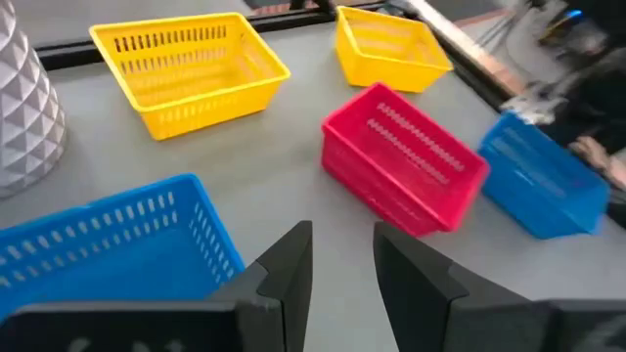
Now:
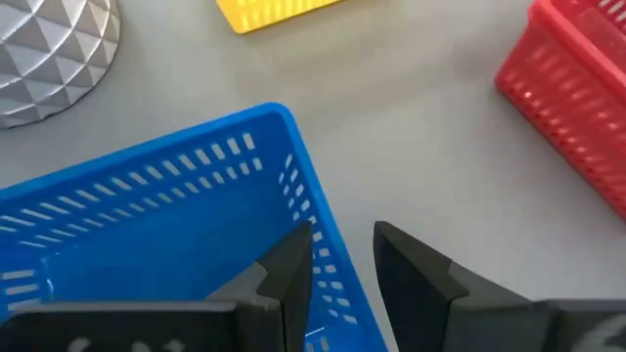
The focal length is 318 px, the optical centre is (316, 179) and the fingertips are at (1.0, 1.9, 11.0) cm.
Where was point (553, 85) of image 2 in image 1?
[350, 167]
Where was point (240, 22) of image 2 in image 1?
[158, 133]
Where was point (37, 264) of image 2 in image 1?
out of view
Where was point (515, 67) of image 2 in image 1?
[329, 158]
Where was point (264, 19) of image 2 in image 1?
[175, 131]
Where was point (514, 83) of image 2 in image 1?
[332, 166]
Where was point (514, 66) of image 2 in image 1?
[328, 157]
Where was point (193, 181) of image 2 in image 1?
[128, 229]
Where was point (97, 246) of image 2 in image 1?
[47, 286]
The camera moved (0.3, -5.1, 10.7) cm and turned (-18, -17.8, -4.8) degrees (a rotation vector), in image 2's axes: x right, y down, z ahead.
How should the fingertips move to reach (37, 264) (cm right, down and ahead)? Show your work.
Same point in image 1: out of view, so can't triangulate
Estimated depth ≈ 16.6 cm
Right of the camera = (x − centre x) × depth ÷ focal length = (37 − 316) × 16.6 ÷ 318 = -14.6 cm
Down from the camera = (y − centre y) × depth ÷ focal length = (264 − 179) × 16.6 ÷ 318 = 4.4 cm
Offset = (right, down, depth) − fingertips = (-14.6, 4.4, 16.6) − (1.0, 1.9, 11.0) = (-15.6, 2.5, 5.6) cm
Would the fingertips close on that exact spot? no
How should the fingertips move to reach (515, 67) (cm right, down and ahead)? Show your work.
Same point in image 1: (329, 158)
Lens distortion: small
Without the rotation = (329, 158) rotated by (18, 17.8, 4.8) degrees = (445, 52)
Parallax in x = 445 − 515 = -70 px
Pixels from centre = 445 − 316 = 129 px
Depth = (focal length × move right − pixels from centre × move ahead) ÷ parallax = (318 × 0.3 − 129 × 10.7) ÷ (-70) = (95.4 − 1380.3) ÷ (-70) = -1284.9 ÷ (-70) = 18.4 cm
Right of the camera ≈ 11.8 cm
Down from the camera ≈ -6.5 cm
Offset = (right, down, depth) − fingertips = (11.8, -6.5, 18.4) − (1.0, 1.9, 11.0) = (10.8, -8.4, 7.4) cm
Would the fingertips close on that exact spot? no
